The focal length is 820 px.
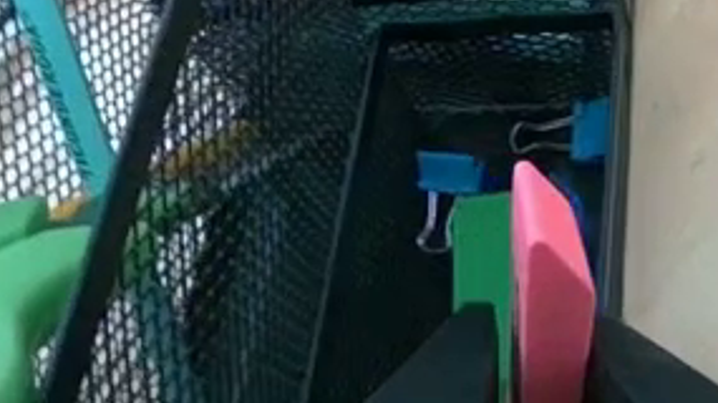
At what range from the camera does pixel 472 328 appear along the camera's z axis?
0.306ft

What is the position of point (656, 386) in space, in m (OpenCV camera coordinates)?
(0.028, 0.018, 0.075)

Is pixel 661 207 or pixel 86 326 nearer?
pixel 86 326

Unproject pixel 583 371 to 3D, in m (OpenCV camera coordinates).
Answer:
(0.024, 0.018, 0.085)

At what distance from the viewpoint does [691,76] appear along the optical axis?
189 mm

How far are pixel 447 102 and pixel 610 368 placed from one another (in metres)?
0.123

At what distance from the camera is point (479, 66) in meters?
0.185

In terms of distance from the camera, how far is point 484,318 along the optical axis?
96 mm

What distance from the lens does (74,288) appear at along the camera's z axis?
0.112m

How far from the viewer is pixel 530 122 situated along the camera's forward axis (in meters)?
0.191

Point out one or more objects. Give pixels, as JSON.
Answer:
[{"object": "black mesh organizer", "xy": [220, 112]}]

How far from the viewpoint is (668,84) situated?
0.190 meters

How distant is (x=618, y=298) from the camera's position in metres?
0.165

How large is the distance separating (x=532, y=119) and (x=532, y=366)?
0.110 metres

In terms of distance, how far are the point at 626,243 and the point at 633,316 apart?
17 mm

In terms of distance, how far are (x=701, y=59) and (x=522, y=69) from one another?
0.046 metres

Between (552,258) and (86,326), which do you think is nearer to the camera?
(552,258)
